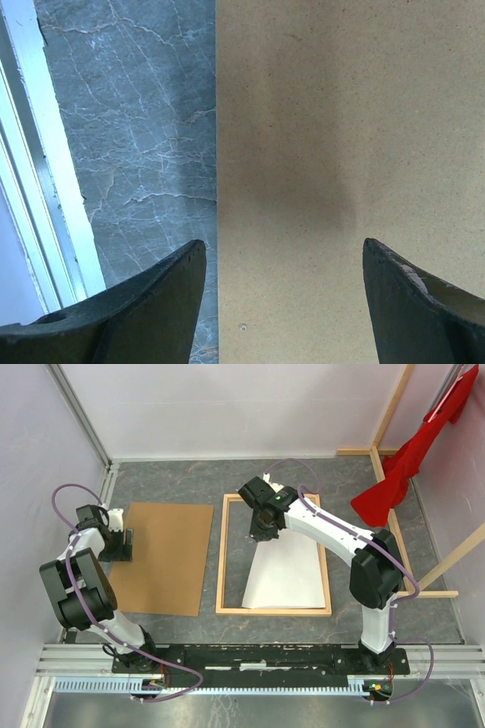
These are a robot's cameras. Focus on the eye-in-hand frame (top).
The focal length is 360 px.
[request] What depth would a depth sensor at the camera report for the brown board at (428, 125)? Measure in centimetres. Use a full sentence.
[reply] The camera sees the brown board at (428, 125) at a depth of 14.4 centimetres.
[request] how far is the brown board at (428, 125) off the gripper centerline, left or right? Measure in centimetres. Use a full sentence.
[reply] Taken left-right from the claw, the brown board at (428, 125) is located 5.9 centimetres right.
